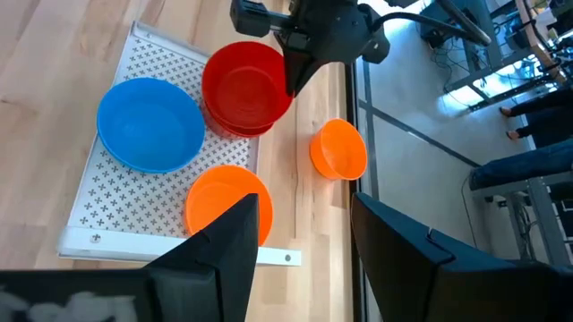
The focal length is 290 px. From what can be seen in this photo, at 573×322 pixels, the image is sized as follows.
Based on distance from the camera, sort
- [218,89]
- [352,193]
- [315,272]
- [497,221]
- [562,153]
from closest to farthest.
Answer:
[218,89] < [315,272] < [352,193] < [562,153] < [497,221]

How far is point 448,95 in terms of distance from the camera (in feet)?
10.632

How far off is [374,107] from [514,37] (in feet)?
6.554

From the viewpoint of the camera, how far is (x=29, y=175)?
304mm

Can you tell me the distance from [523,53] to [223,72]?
11.334 ft

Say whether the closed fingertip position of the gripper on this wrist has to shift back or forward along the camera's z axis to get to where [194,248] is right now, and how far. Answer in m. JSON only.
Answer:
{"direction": "back", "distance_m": 0.044}

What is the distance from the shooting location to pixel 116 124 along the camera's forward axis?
1.159ft

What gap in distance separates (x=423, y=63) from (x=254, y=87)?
10.498 feet

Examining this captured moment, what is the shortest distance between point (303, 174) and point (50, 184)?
14.09 inches

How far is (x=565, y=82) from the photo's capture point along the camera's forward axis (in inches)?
110.92

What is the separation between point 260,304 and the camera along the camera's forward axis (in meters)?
0.408

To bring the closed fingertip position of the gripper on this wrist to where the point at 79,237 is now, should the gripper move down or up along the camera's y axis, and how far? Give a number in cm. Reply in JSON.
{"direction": "down", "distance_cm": 3.6}

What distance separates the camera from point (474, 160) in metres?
3.114

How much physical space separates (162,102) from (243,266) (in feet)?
1.149

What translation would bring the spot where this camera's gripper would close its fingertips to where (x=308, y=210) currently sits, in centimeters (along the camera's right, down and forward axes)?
(3.0, 6.9, 39.8)

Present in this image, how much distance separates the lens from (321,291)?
0.473 metres

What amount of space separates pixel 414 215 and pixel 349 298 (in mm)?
1896

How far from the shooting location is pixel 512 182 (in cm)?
259.1

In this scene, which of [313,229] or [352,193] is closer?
[313,229]

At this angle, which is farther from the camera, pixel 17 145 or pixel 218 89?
pixel 218 89

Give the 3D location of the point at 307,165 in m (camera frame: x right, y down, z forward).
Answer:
(0.041, 0.011, 0.536)

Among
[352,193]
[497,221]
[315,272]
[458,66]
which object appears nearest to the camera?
[315,272]

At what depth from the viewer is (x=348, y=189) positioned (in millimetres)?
581

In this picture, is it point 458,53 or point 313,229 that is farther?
point 458,53

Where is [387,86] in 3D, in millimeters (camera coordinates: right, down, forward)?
(892, -643, 2537)

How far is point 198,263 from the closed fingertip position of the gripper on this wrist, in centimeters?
5.8

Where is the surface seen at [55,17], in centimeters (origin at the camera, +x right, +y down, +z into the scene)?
(-28.8, -18.0, 36.3)
